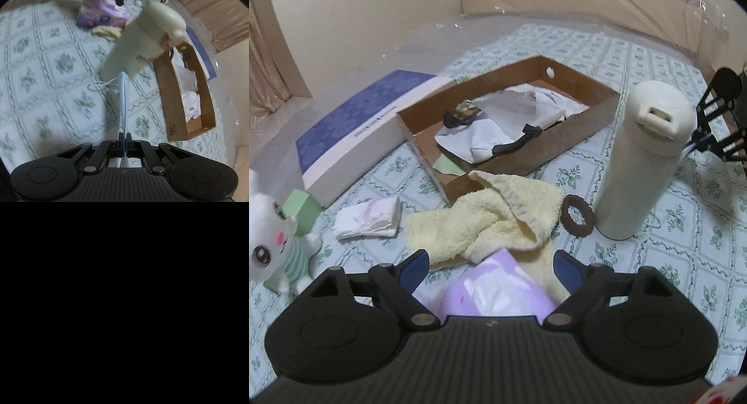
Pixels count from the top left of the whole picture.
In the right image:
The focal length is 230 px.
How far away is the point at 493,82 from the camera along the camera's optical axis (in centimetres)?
42.7

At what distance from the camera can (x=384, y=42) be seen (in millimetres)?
977

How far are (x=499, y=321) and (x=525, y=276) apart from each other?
0.132 m

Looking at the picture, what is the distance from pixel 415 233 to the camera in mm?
266

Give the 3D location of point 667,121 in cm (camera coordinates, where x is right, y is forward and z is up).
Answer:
(12.0, 11.9, 5.2)

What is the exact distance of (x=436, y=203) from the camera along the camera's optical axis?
317 millimetres

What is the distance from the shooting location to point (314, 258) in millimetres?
281

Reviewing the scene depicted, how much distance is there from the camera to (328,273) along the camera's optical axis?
0.078 m

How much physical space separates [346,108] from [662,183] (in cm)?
61.7

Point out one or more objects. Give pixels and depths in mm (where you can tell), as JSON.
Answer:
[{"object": "purple tissue pack", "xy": [495, 289], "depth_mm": 170}, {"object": "brown hair tie", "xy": [577, 214]}, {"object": "yellow towel", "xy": [498, 218], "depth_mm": 237}, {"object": "tall cream bottle", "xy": [641, 156], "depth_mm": 152}, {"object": "green box", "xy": [300, 208], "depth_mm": 296}, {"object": "white plush bunny", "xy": [271, 242]}]

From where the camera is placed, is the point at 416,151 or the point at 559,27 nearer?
the point at 416,151

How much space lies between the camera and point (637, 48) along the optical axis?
65.6 cm

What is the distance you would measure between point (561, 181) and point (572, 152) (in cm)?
5.9

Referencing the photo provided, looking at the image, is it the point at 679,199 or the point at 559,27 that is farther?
the point at 559,27

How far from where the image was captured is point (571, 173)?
0.321 m

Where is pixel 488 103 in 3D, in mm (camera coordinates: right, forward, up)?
(-6, 376, 161)

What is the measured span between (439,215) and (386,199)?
88mm

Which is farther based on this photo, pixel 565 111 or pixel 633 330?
pixel 565 111
